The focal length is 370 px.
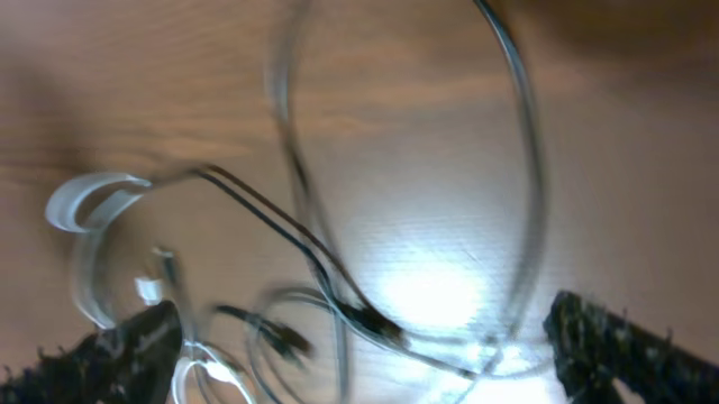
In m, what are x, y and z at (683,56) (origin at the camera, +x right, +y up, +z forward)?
(0.145, 0.064, 0.160)

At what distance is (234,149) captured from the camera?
26.0 cm

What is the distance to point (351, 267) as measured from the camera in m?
0.245

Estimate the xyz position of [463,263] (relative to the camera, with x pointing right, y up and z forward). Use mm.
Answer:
(64, -37, 216)

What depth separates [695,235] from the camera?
17.1 cm

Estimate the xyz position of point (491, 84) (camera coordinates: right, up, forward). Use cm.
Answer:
(7.1, 6.1, 19.0)

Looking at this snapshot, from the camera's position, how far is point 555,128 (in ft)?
0.603

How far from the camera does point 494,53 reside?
0.613 ft

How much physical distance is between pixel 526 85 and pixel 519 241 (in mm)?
83

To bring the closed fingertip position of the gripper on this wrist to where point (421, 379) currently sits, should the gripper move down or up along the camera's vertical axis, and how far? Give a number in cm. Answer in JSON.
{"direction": "down", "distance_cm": 8.6}

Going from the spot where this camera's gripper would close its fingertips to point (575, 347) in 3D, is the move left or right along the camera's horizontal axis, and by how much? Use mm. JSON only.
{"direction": "right", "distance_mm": 51}

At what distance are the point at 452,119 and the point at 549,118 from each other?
0.049 meters

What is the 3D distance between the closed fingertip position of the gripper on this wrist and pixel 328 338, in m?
0.183

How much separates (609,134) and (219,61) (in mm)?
238

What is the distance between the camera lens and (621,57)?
168mm

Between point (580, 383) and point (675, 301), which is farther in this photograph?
point (675, 301)

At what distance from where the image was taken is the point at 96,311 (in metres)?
0.365

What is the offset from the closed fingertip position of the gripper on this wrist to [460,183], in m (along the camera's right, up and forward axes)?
(0.059, 0.044, 0.112)

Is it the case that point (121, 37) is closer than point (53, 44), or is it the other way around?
point (121, 37)

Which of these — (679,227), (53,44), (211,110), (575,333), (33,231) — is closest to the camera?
(575,333)

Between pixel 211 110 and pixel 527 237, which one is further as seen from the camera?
pixel 211 110

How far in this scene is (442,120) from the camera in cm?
20.4

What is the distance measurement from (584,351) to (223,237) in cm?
25.3

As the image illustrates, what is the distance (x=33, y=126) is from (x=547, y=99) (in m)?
0.431

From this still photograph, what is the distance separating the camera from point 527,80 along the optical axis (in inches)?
7.24

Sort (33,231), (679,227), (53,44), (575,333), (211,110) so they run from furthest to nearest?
(33,231), (53,44), (211,110), (679,227), (575,333)

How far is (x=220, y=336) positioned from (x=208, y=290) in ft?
0.136
